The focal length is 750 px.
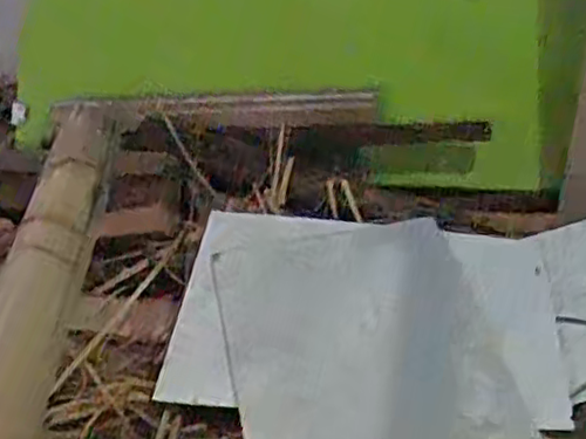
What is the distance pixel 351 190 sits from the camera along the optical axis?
42.90 inches

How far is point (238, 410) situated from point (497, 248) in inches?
17.03

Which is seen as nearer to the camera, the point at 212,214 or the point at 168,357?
the point at 168,357

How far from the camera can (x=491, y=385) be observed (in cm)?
90.9

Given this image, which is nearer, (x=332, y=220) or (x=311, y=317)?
(x=311, y=317)

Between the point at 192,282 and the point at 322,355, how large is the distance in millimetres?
212

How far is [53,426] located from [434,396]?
45.6cm

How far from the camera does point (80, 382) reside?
94.9 cm

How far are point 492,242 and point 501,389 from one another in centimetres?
24.4

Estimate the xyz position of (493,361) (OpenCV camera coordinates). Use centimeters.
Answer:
(25.6, 18.1, 93.2)

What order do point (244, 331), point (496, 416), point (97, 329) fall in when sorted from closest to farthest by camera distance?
point (496, 416), point (244, 331), point (97, 329)

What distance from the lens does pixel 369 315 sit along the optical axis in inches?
37.63

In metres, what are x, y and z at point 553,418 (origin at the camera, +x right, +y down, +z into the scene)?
(0.317, 0.243, 0.882)

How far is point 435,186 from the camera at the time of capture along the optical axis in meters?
1.137

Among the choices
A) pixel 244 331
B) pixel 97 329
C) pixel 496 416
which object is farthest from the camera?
pixel 97 329

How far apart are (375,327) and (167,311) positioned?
1.080 feet

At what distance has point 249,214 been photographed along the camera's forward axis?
114.6cm

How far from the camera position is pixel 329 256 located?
106.3cm

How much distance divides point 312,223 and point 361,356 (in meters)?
0.276

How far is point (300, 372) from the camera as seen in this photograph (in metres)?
0.910

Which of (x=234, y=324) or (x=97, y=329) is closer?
(x=234, y=324)

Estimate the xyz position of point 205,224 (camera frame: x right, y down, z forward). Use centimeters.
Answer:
(-12.8, 0.7, 112.1)

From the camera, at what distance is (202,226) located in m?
1.121
